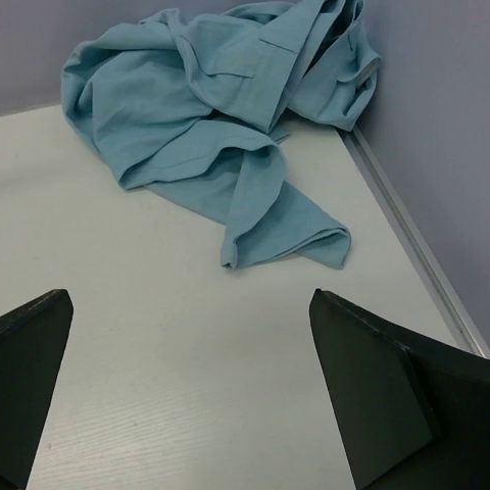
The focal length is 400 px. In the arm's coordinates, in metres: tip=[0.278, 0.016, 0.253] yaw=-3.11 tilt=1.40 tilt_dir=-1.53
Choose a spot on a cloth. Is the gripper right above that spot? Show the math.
Cloth: pixel (178, 99)
Going straight down, the gripper lands at: (211, 409)
Gap right in the picture ~ -0.033 m
Gap up in the picture ~ 0.384 m
Picture right, in the arm's axes = (cos(yaw), sin(yaw)) = (cos(-3.11), sin(-3.11)) = (-1.000, -0.032)
Picture up, in the arm's axes = (-sin(yaw), cos(yaw)) = (0.032, -1.000)
Move = gap right * picture right + gap up * picture up = -0.033 * (-1.000, -0.032) + 0.384 * (0.032, -1.000) = (0.045, -0.383) m
New position = tip + move = (0.278, 0.016) + (0.045, -0.383) = (0.323, -0.367) m
Length of the move = sqrt(0.045**2 + (-0.383)**2) = 0.386 m
Lined up (within 0.02 m)? 0.386 >= 0.02, so no
